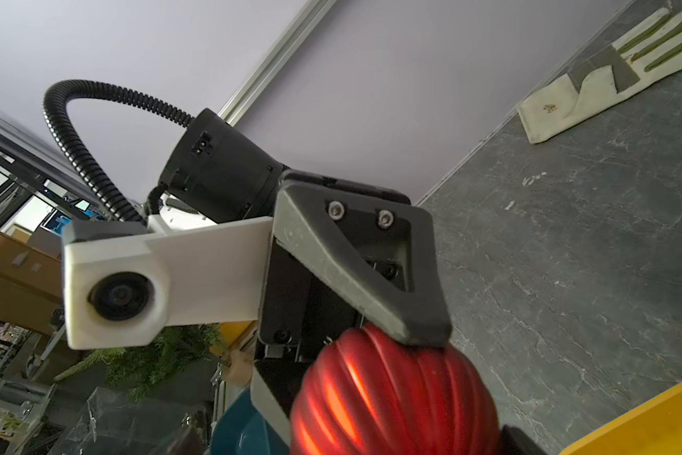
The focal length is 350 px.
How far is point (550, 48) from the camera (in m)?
0.667
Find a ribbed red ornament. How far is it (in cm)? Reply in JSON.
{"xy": [395, 447], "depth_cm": 7.7}
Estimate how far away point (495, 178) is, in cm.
62.5
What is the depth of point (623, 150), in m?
0.491
